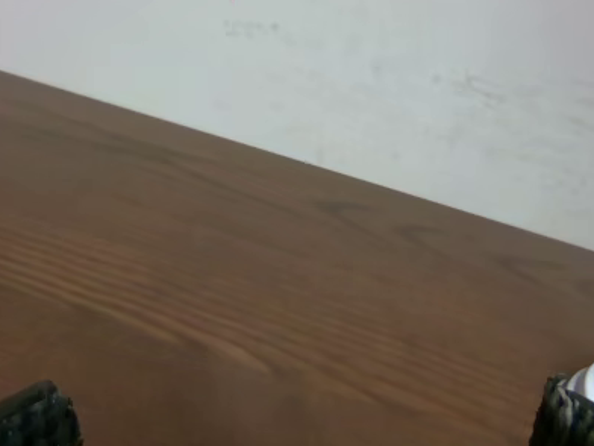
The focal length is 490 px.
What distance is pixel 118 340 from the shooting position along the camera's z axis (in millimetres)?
304

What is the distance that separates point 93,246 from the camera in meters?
0.374

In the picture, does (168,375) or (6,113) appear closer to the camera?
(168,375)

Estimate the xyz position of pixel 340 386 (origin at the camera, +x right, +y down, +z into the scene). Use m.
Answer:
(0.028, 0.106, 0.315)

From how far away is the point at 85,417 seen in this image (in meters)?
0.254

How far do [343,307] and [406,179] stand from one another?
10.34 inches

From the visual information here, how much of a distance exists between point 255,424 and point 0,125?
1.358ft

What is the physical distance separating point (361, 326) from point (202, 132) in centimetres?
34.5

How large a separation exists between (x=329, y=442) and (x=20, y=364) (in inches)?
7.01

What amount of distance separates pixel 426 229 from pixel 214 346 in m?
0.303

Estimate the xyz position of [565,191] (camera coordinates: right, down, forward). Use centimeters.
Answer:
(31.7, -3.6, 57.1)

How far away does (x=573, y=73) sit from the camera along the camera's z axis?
51.4cm

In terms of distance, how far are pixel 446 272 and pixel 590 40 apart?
281mm

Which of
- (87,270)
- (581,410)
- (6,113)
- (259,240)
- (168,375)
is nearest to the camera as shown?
(581,410)

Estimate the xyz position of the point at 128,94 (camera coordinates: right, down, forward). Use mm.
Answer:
(-207, -156, 614)

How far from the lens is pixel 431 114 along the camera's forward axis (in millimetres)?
559

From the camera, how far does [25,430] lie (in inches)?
3.23

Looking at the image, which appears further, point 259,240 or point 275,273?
point 259,240

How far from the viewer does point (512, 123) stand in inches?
21.55

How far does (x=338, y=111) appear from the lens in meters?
0.577

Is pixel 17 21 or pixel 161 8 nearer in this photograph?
pixel 161 8

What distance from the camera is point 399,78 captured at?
0.548m

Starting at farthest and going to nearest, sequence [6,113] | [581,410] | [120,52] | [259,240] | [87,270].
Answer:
[120,52], [6,113], [259,240], [87,270], [581,410]
